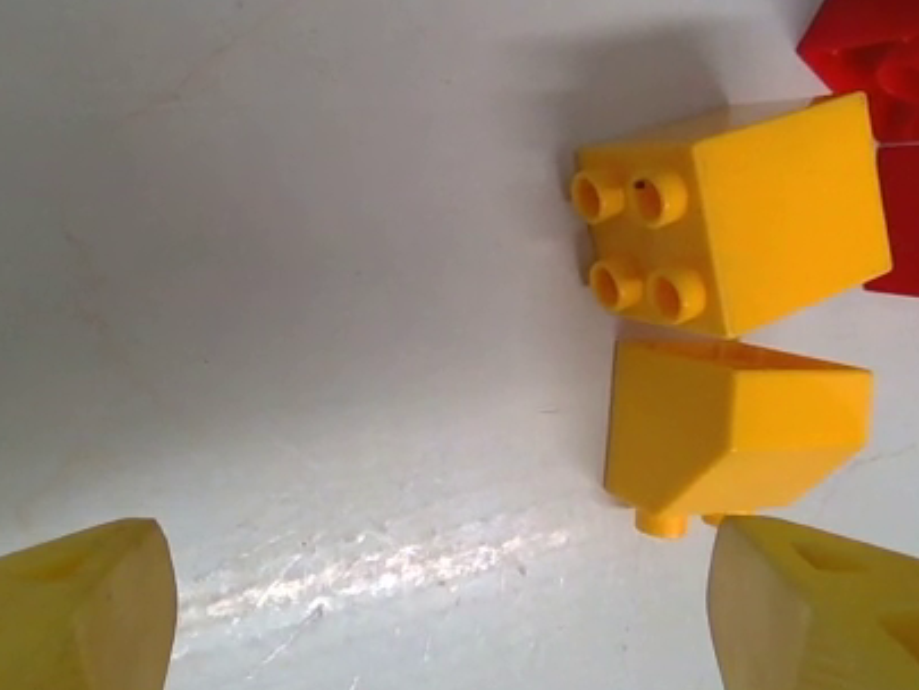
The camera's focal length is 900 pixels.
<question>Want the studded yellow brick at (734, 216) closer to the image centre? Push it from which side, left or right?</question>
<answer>Right</answer>
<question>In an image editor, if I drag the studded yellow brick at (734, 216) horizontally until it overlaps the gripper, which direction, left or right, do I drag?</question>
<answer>Left</answer>
